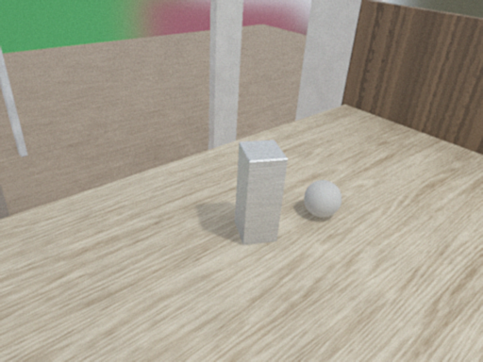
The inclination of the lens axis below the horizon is 31°.
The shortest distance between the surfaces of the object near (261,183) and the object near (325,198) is 5.9 centimetres.
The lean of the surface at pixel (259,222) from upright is 0°.
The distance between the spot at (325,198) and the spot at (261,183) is 12.8 centimetres.
